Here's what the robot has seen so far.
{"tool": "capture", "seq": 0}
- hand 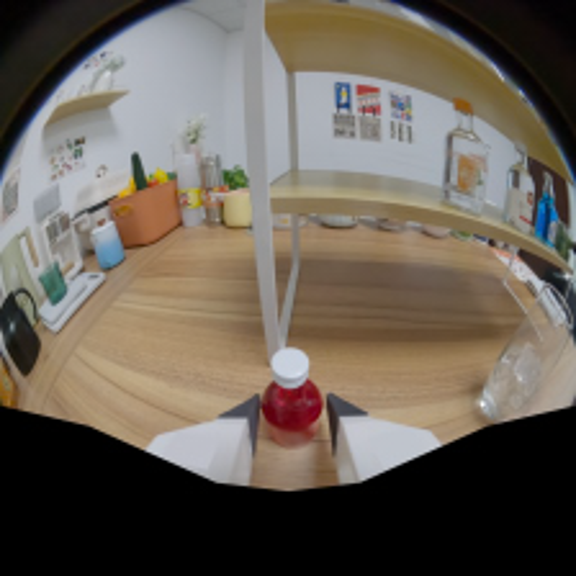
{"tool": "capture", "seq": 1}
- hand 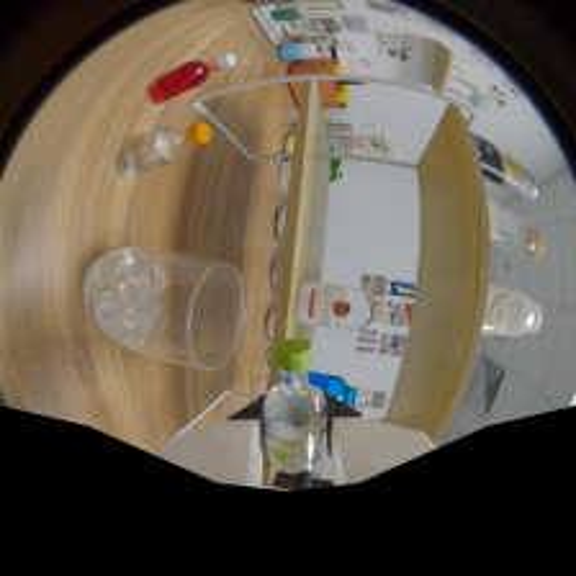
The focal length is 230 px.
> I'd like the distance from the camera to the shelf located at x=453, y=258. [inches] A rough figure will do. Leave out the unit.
7
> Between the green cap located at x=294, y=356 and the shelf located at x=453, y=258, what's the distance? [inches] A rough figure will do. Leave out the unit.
8
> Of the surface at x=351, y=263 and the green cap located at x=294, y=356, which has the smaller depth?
green cap located at x=294, y=356
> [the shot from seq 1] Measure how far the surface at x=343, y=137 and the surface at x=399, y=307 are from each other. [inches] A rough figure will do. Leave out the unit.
65
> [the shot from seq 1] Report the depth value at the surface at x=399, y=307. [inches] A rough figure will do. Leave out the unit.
72
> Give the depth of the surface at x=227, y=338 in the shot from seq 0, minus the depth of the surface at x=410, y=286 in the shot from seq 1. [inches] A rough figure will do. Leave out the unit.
-61
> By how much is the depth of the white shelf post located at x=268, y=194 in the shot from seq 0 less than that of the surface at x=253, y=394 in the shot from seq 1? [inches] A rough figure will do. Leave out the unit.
18
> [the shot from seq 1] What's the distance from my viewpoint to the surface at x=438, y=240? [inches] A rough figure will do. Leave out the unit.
9
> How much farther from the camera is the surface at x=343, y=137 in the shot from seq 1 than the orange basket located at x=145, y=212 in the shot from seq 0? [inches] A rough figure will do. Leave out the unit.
4
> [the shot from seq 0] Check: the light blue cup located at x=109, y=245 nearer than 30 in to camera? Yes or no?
Yes
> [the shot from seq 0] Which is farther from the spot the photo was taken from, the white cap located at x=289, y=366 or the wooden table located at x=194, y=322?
wooden table
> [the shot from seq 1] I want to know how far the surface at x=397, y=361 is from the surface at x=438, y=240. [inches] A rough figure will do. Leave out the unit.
78
